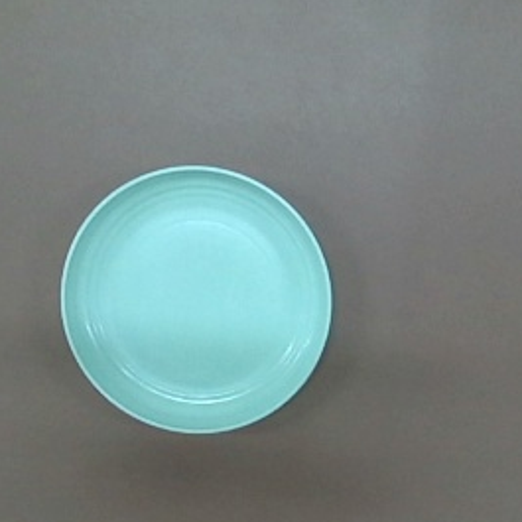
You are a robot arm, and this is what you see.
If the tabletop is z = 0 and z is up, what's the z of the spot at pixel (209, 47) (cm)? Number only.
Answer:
0
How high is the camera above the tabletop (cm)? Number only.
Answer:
58
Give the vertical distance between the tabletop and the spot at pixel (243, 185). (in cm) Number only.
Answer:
2
